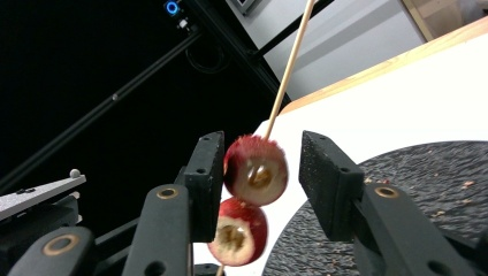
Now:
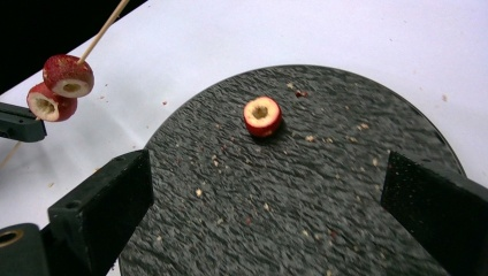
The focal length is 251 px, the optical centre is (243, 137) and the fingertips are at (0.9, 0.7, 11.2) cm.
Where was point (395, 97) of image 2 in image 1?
[477, 143]
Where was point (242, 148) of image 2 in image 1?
[352, 257]
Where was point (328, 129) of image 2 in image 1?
[431, 203]
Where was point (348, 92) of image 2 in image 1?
[427, 162]
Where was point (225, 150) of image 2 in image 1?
[336, 265]
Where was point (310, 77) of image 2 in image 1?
[382, 166]
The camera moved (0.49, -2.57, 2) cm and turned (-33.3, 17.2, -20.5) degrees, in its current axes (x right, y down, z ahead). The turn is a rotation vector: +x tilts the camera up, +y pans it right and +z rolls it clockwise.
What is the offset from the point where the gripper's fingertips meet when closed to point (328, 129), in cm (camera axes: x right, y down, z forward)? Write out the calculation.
Same point in image 1: (431, 203)
Lens distortion: small
Corrected for the turn = (431, 203) rotated by (33.3, -17.2, 20.5) degrees = (324, 96)
Shift in y = 96 - 129 = -33 px
Pixels from centre = 96 - 137 = -41 px
Depth = (focal length × move down - pixels from centre × move ahead) / shift = (251 × (-2.57) - (-41) × 2) / (-33) = (-645.07 - (-82)) / (-33) = -563.07 / (-33) = 17.1 cm
Right of the camera = (x - centre x) × depth / focal length = (328 - 243) × 17.1 / 251 = 5.8 cm
Down from the camera = (y - centre y) × depth / focal length = (129 - 137) × 17.1 / 251 = -0.5 cm
Offset = (right, down, depth) - fingertips = (5.8, -0.5, 17.1) - (0.9, 0.7, 11.2) = (4.9, -1.2, 5.9) cm
Between the fingers? no
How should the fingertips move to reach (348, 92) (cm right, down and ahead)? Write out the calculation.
Same point in image 1: (427, 162)
Lens distortion: small
Corrected for the turn = (427, 162) rotated by (33.3, -17.2, 20.5) degrees = (342, 64)
Shift in y = 64 - 92 = -28 px
Pixels from centre = 64 - 137 = -73 px
Depth = (focal length × move down - pixels from centre × move ahead) / shift = (251 × (-2.57) - (-73) × 2) / (-28) = (-645.07 - (-146)) / (-28) = -499.07 / (-28) = 17.8 cm
Right of the camera = (x - centre x) × depth / focal length = (348 - 243) × 17.8 / 251 = 7.4 cm
Down from the camera = (y - centre y) × depth / focal length = (92 - 137) × 17.8 / 251 = -3.2 cm
Offset = (right, down, depth) - fingertips = (7.4, -3.2, 17.8) - (0.9, 0.7, 11.2) = (6.5, -3.9, 6.6) cm
Between the fingers? no
